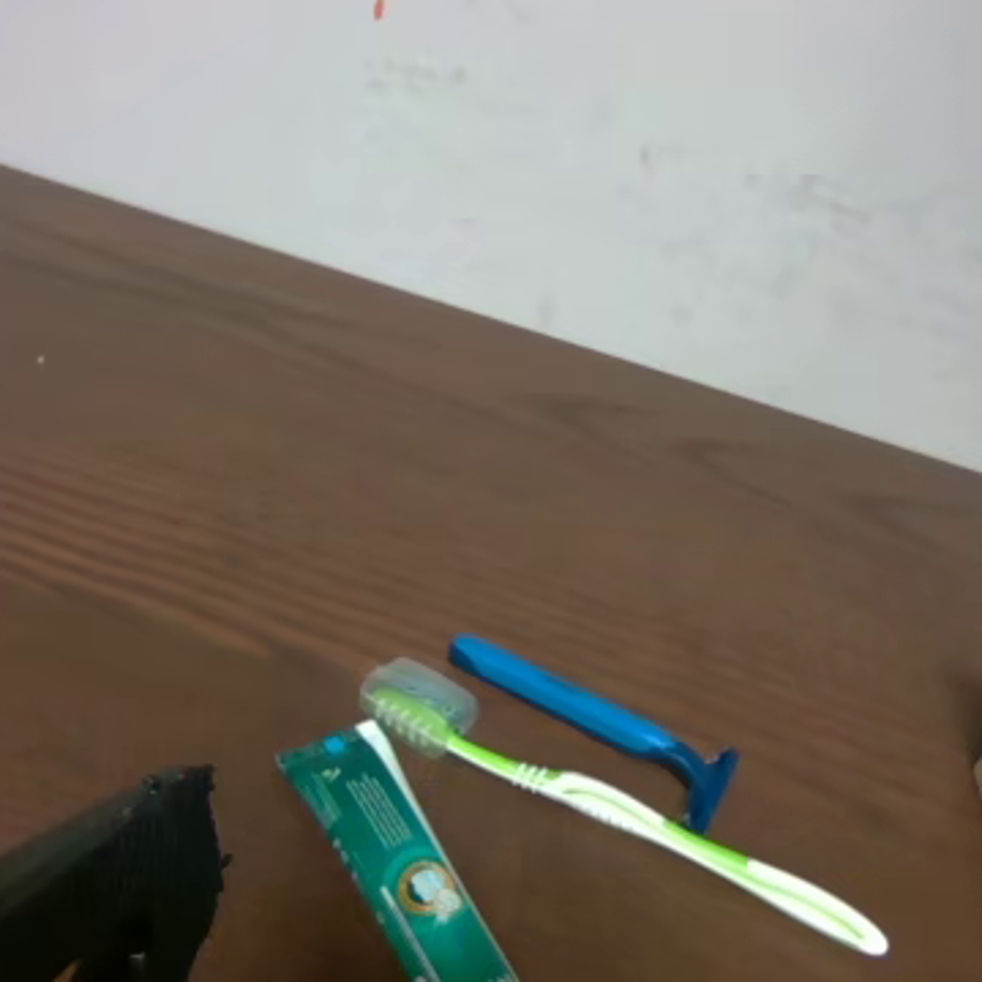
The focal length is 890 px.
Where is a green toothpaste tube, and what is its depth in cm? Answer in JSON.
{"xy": [347, 776], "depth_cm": 27.0}
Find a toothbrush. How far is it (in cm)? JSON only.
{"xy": [394, 707], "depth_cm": 29.6}
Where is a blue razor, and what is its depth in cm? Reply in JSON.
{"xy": [497, 666], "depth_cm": 32.7}
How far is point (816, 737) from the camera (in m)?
0.361
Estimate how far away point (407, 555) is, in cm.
38.1
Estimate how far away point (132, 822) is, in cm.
7.8
